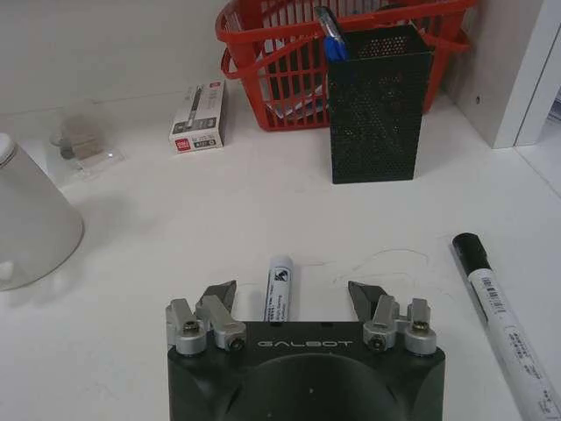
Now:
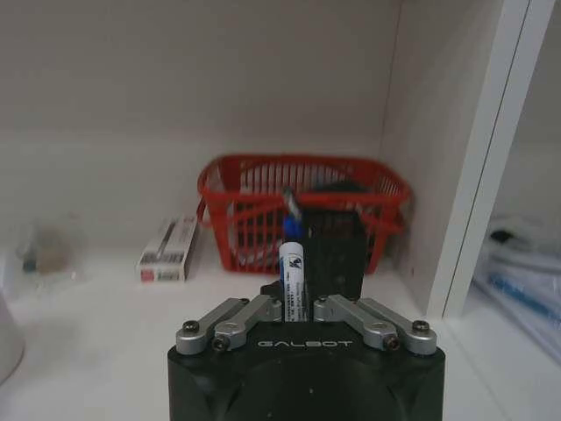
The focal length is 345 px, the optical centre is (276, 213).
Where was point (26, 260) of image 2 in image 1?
[62, 148]
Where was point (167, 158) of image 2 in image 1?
[176, 12]
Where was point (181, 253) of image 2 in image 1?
[212, 117]
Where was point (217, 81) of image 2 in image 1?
out of view
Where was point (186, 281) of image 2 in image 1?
[223, 145]
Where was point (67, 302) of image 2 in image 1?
[111, 180]
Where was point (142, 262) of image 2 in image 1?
[174, 132]
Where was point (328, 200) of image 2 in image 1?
[374, 19]
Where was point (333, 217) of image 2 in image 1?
[382, 41]
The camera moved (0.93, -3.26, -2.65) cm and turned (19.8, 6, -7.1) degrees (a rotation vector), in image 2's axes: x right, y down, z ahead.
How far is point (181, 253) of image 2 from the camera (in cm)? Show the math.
Match in image 1: (212, 117)
Lens distortion: small
With the camera's turn undone = (212, 117) rotated by (-19.8, -6, 7.1) degrees = (182, 228)
Shift in y = 228 - 253 = -25 px
Pixels from centre = 228 - 213 = 15 px
Depth = (focal length × move down - pixels from centre × move ahead) / shift = (345 × (-3.26) - 15 × (-2.65)) / (-25) = (-1124.7 - (-39.75)) / (-25) = -1084.95 / (-25) = 43.4 cm
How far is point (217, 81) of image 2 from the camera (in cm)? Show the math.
Match in image 1: out of view, so can't triangulate
Depth ≈ 48.6 cm
